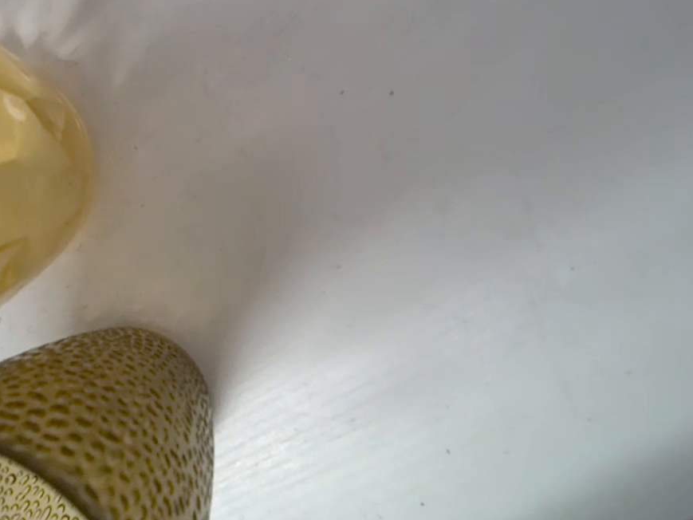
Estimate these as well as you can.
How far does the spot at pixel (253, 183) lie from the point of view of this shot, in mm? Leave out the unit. 158
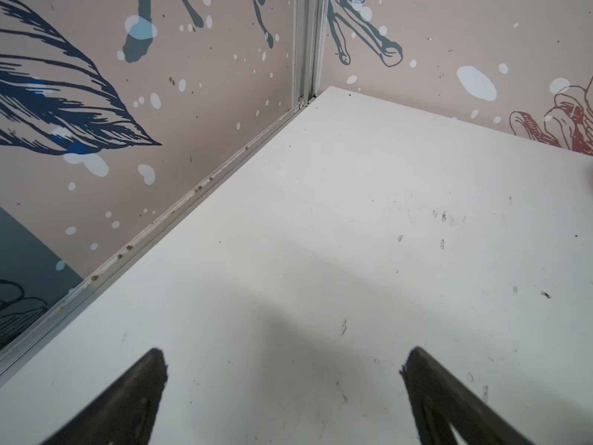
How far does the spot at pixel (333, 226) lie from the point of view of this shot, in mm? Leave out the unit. 263
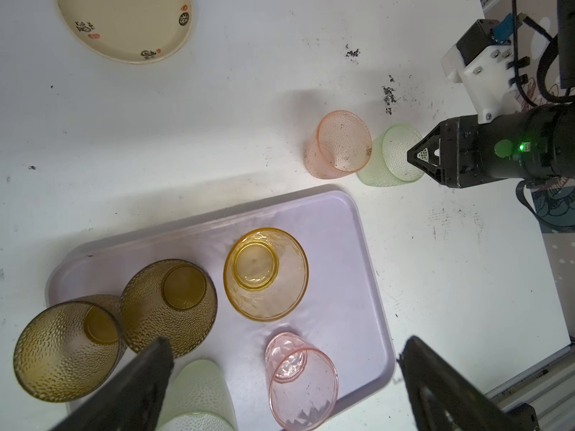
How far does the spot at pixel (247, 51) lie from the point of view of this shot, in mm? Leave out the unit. 349
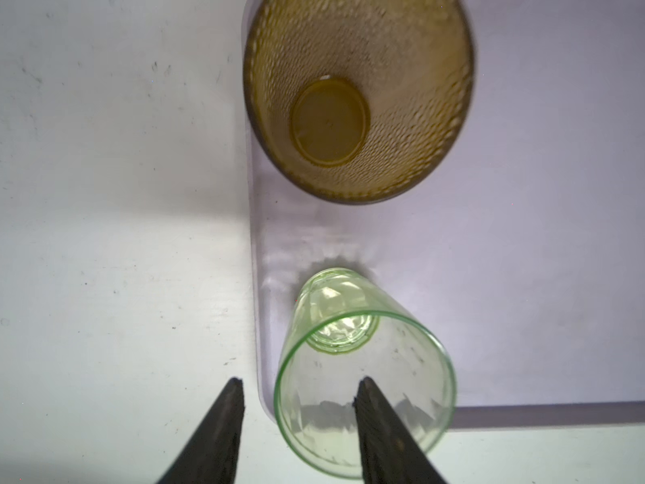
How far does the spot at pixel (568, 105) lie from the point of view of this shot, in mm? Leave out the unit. 172
